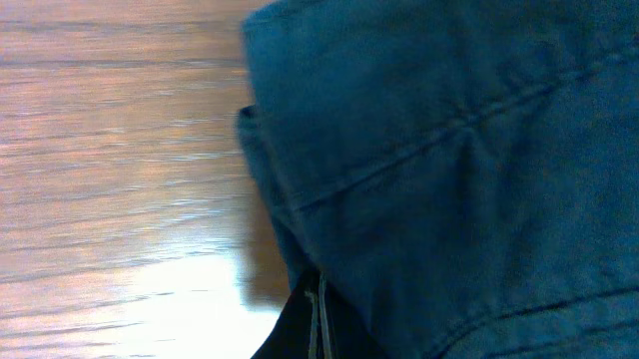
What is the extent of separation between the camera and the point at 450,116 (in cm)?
10.5

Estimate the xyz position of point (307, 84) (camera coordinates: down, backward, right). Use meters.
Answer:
(-0.028, -0.098, -0.003)

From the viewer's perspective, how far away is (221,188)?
97 millimetres

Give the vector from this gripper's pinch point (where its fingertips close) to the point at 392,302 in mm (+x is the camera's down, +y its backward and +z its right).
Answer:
(7, -15, 26)

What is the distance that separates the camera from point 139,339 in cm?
10.2

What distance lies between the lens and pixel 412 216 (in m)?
0.107

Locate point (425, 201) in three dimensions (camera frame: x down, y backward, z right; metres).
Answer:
(0.008, -0.107, 0.036)

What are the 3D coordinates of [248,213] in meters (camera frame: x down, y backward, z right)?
(0.011, -0.098, -0.021)

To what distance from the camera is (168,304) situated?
0.332 feet

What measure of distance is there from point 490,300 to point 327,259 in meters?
0.062

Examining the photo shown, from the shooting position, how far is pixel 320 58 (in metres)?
0.098

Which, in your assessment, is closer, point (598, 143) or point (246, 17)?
point (246, 17)

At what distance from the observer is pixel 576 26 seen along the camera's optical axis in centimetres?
10.6

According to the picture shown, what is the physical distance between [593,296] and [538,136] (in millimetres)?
65

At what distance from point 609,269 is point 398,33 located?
0.380 ft

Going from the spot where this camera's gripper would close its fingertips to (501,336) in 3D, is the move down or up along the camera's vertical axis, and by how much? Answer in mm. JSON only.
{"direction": "down", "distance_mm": 23}

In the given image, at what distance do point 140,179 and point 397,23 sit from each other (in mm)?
92

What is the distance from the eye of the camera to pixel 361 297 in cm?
10.7

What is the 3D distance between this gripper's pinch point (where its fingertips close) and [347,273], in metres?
0.015

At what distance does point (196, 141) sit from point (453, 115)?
0.081m

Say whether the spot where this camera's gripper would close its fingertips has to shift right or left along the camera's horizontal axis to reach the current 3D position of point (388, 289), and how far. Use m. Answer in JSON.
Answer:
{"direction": "right", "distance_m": 0.024}

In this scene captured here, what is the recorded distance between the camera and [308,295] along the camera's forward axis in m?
0.078

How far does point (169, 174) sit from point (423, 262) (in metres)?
0.087
